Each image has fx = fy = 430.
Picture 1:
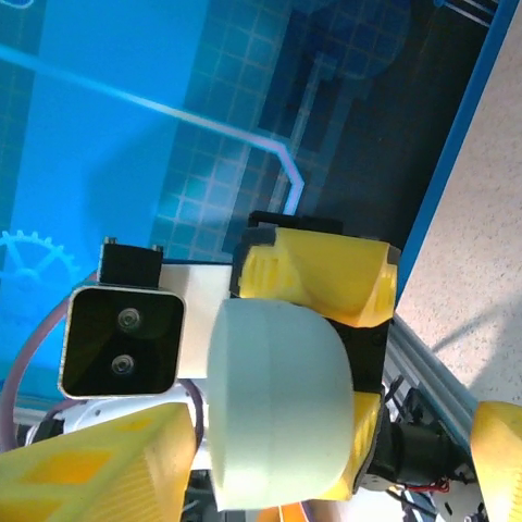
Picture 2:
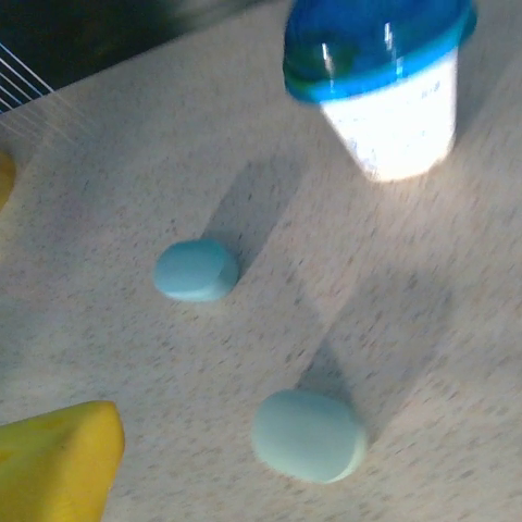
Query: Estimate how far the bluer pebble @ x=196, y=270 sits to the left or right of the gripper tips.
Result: Left 3.5 in
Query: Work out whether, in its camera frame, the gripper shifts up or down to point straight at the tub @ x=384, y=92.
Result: Up
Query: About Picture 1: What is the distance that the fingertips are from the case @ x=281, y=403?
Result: 0.9 in
